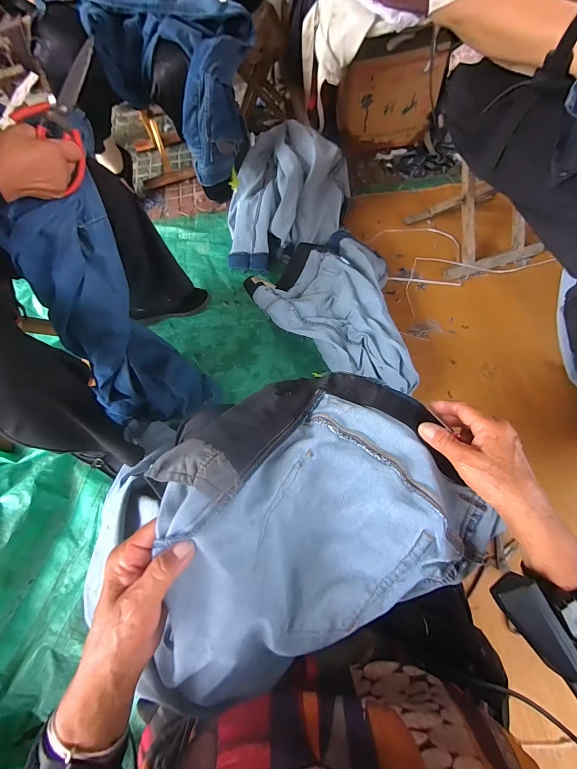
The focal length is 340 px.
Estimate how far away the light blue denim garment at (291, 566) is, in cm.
32.2
